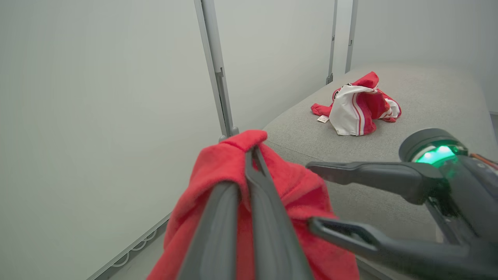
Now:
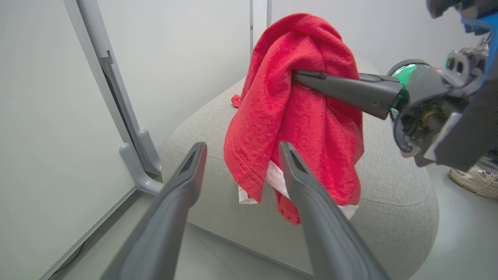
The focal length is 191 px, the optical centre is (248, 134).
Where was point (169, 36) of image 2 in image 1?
[262, 53]
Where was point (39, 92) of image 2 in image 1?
[182, 95]
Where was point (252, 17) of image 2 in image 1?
[334, 28]
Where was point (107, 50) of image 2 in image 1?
[220, 67]
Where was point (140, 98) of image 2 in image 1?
[236, 102]
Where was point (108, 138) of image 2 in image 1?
[214, 130]
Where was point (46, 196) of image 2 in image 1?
[175, 164]
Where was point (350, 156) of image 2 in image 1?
moved
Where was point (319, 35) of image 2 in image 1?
moved
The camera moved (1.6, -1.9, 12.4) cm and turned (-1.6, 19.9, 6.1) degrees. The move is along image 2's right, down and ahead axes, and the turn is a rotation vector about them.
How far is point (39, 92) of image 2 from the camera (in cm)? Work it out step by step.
Match in image 1: (182, 95)
Lens distortion: too large to triangulate
Depth by eye: about 37.4 cm
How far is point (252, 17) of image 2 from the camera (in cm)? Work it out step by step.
Match in image 1: (334, 28)
Lens distortion: small
Corrected for the turn = (334, 28) rotated by (1.6, -19.9, -6.1) degrees = (252, 25)
Disparity in y = 25 - 17 = 8 px, too small to triangulate
Depth by eye: about 133.3 cm
